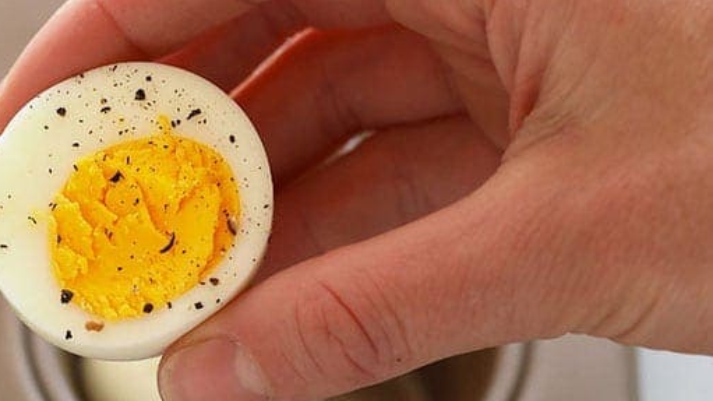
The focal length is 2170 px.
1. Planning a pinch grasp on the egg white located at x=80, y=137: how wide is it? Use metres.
0.040 meters
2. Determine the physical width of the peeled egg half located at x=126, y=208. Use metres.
0.040 meters
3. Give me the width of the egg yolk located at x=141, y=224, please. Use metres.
0.029 meters
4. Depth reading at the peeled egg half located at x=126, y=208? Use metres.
0.292 meters
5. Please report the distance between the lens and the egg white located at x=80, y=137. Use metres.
0.295 meters
